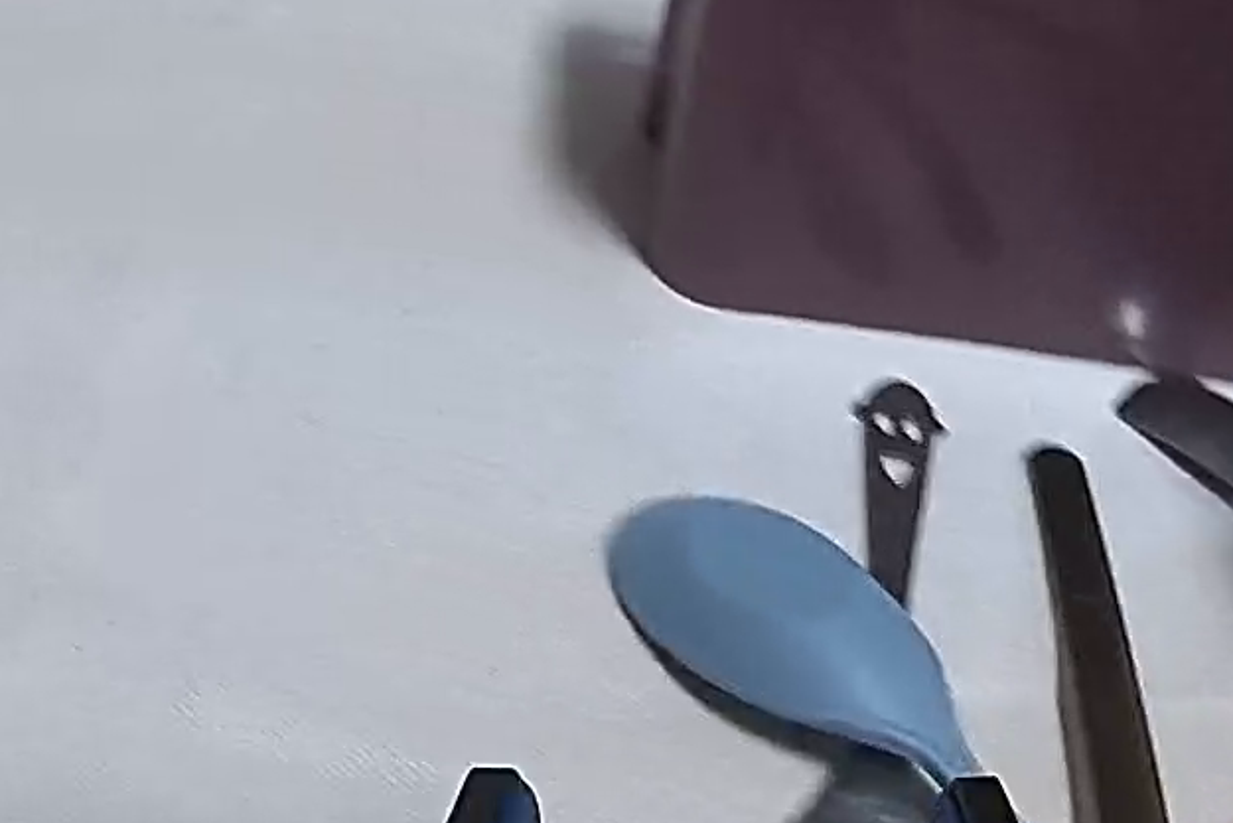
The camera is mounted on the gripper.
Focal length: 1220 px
> To centre the white cloth at x=103, y=456, which direction would be counterproductive to pan, right or left?
Right
> Does the left side of the frame lie nearer to the white cloth at x=103, y=456 than the right side does?
Yes
